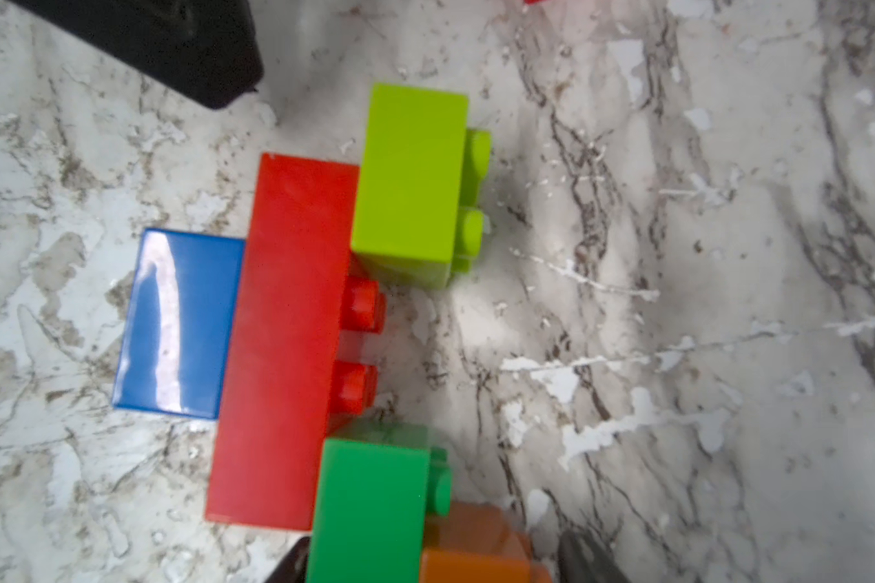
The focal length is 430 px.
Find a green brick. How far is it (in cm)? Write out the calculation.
Location: (384, 482)
Edges: (313, 526), (422, 540)
Apparent size = sqrt((422 - 313)**2 + (540 - 526)**2) = 110 px
Physical size ~ 1.9 cm
Distance = focal length * physical size / apparent size = 430 * 1.9 / 110 = 7.4 cm
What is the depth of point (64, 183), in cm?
11.3
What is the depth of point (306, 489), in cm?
8.0
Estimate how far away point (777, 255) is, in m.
0.114
